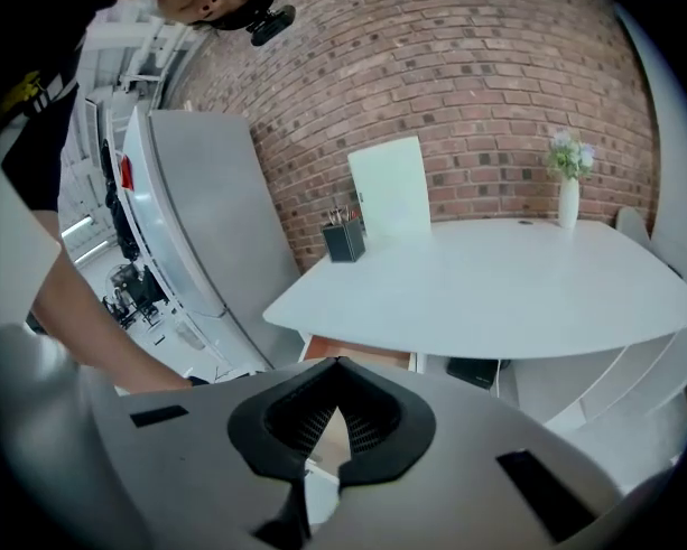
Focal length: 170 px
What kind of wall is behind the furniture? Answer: It is a wall of reddish-brown bricks.
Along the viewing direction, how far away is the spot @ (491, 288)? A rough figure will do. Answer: Roughly 25 cm from the viewpoint.
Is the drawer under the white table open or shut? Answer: Open.
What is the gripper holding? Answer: Nothing that can be clearly seen.
